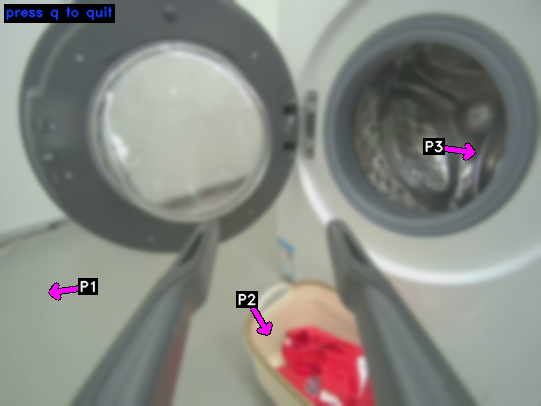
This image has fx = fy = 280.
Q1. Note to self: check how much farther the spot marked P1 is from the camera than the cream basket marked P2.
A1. 22.1 cm.

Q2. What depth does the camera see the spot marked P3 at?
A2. 64.5 cm.

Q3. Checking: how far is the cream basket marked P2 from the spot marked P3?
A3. 60.9 cm.

